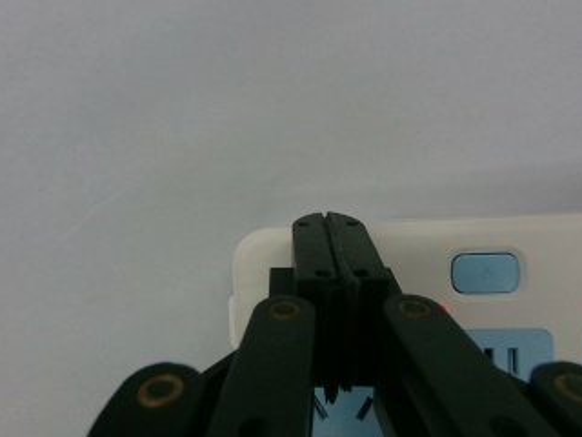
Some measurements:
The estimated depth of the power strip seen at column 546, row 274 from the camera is 10.8 centimetres.
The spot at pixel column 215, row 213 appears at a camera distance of 15.4 centimetres.
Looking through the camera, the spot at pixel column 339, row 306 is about 7.7 centimetres away.
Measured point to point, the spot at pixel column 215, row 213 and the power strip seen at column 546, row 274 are 11.1 centimetres apart.
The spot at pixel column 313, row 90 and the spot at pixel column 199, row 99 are 4.5 centimetres apart.
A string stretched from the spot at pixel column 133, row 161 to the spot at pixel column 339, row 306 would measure 11.7 centimetres.
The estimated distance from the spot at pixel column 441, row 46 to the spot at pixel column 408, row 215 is 6.2 centimetres.
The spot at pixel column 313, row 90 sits 14.8 centimetres from the camera.
